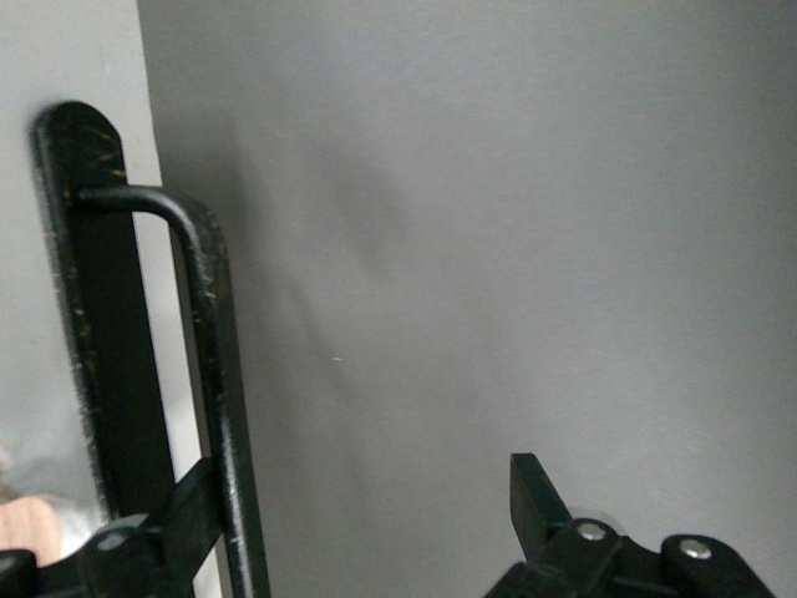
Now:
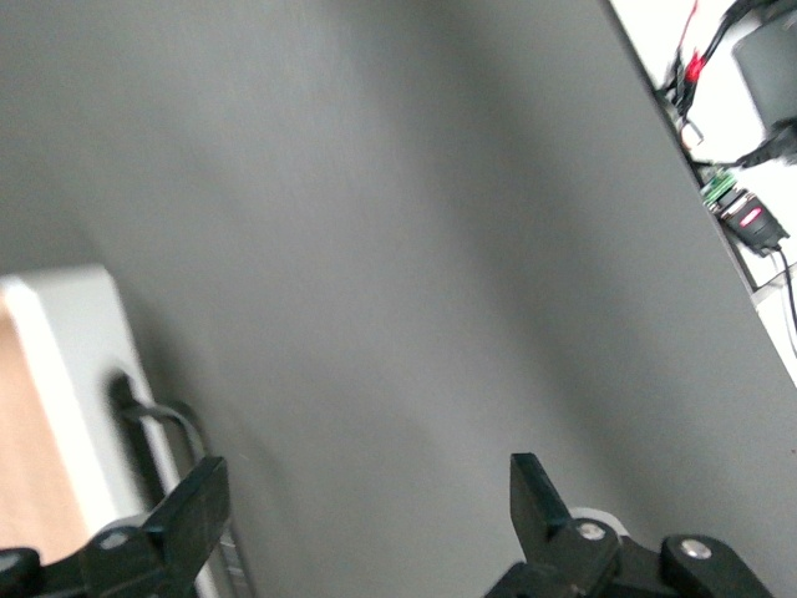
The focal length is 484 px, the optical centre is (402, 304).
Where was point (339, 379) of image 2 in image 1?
[498, 280]
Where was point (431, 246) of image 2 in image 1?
[694, 91]
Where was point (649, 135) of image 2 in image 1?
out of view
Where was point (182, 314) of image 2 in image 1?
[293, 138]
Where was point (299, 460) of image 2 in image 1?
[414, 386]
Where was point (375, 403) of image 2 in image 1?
[543, 327]
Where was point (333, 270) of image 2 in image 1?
[526, 107]
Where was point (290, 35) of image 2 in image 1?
out of view
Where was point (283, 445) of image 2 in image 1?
[396, 359]
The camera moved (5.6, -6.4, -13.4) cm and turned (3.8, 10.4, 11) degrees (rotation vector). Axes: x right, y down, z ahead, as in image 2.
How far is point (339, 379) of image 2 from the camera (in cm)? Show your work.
Match in image 1: (498, 280)
Lens distortion: small
Corrected for the turn = (498, 280) rotated by (-3.8, -10.4, -11) degrees = (406, 303)
Shift in y = 303 - 379 = -76 px
Pixels from centre = 303 - 304 = -1 px
Depth = (focal length × move down - pixels from centre × move ahead) / shift = (484 × (-6.4) - (-1) × (-13.4)) / (-76) = (-3097.6 - 13.4) / (-76) = -3111 / (-76) = 40.9 cm
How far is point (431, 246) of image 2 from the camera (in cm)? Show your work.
Match in image 1: (694, 91)
Lens distortion: small
Corrected for the turn = (694, 91) rotated by (-3.8, -10.4, -11) degrees = (542, 105)
Shift in y = 105 - 246 = -141 px
Pixels from centre = 105 - 304 = -199 px
Depth = (focal length × move down - pixels from centre × move ahead) / shift = (484 × (-6.4) - (-199) × (-13.4)) / (-141) = (-3097.6 - 2666.6) / (-141) = -5764.2 / (-141) = 40.9 cm
